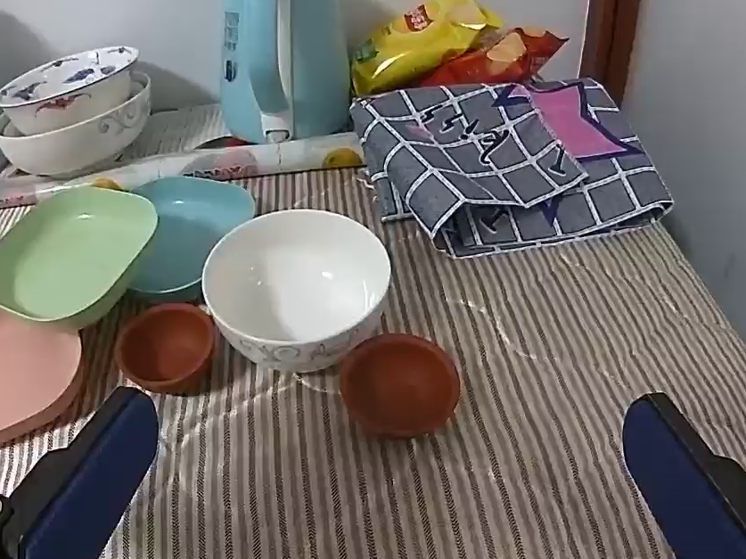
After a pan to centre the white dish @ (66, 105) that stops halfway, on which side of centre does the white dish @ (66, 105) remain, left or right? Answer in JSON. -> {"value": "left"}
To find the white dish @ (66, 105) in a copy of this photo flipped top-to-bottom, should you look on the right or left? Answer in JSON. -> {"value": "left"}
